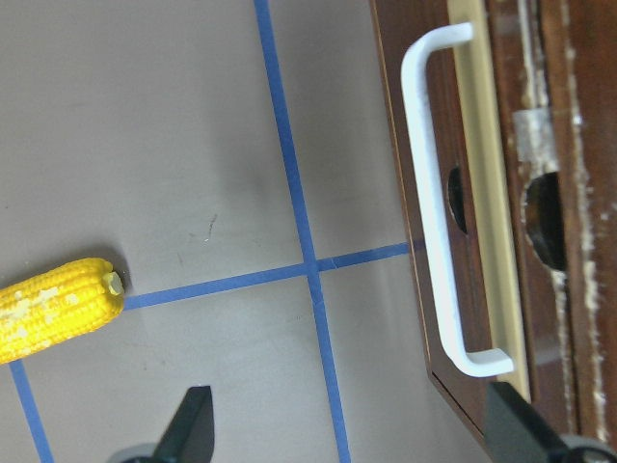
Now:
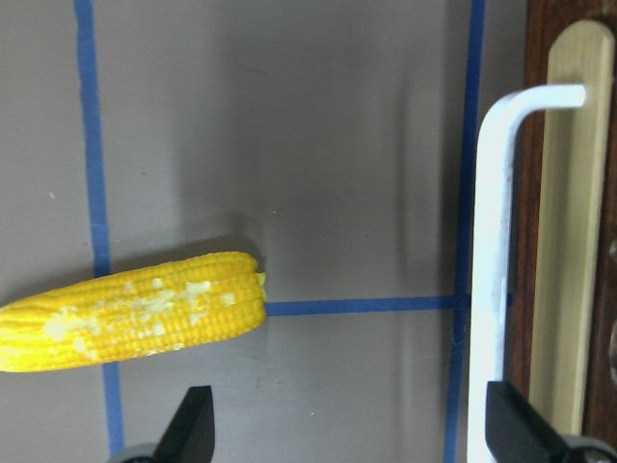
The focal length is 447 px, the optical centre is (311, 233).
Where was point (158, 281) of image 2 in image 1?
[19, 293]
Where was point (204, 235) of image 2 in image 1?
[68, 249]
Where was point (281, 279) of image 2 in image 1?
[144, 274]
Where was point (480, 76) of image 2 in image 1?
[279, 68]
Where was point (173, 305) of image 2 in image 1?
[30, 310]
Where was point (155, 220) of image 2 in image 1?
[24, 243]
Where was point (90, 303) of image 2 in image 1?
out of view
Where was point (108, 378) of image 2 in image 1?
[18, 379]
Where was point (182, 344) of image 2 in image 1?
[50, 341]
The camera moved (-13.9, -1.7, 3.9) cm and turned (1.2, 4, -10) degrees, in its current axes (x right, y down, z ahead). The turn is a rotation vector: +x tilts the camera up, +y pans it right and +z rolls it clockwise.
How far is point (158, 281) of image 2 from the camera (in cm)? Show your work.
Same point in image 1: (19, 293)
Lens distortion: small
Corrected for the turn = (19, 293) rotated by (-1.2, -4, 10) degrees = (-36, 249)
Disparity in x = -36 - 158 = -194 px
Pixels from centre = -36 - 311 = -347 px
Depth = (focal length · move right - pixels from centre · move ahead) / disparity = (447 · (-13.9) - (-347) · 3.9) / (-194) = (-6213.3 - (-1353.3)) / (-194) = -4860 / (-194) = 25.1 cm
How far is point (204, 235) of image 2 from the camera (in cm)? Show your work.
Same point in image 1: (68, 249)
Lens distortion: small
Corrected for the turn = (68, 249) rotated by (-1.2, -4, 10) degrees = (26, 212)
Disparity in x = 26 - 204 = -178 px
Pixels from centre = 26 - 311 = -285 px
Depth = (focal length · move right - pixels from centre · move ahead) / disparity = (447 · (-13.9) - (-285) · 3.9) / (-178) = (-6213.3 - (-1111.5)) / (-178) = -5101.8 / (-178) = 28.7 cm
